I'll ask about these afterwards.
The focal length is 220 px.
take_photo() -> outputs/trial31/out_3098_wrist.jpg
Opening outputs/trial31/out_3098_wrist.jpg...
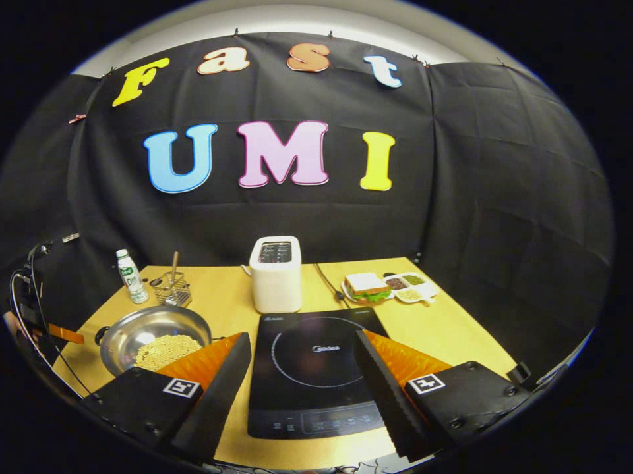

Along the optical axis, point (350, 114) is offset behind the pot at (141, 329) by 430 millimetres.
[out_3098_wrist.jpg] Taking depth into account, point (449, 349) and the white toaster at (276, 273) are 468 millimetres apart.
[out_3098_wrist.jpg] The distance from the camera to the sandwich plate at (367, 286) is 578 millimetres.
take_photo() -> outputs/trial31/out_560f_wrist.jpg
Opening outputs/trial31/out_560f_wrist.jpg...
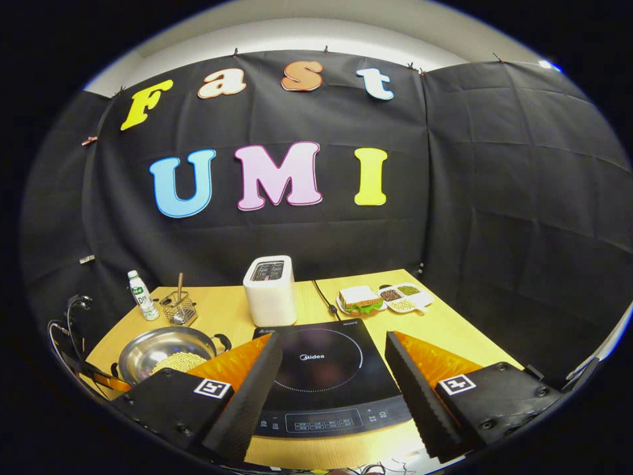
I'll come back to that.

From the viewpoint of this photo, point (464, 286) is 828 millimetres away.
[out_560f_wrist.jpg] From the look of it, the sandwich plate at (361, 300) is 583 millimetres from the camera.
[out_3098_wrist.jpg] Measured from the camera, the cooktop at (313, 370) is 297 millimetres away.
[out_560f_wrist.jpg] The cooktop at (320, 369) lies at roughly 326 millimetres from the camera.
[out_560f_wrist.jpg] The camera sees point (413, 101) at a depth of 824 millimetres.
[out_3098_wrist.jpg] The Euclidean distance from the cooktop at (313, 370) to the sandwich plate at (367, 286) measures 334 millimetres.
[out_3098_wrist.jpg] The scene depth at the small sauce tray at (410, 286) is 617 millimetres.
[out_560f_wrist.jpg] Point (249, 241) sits 906 millimetres from the camera.
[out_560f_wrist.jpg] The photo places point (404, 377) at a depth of 85 millimetres.
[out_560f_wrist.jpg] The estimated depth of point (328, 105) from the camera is 781 millimetres.
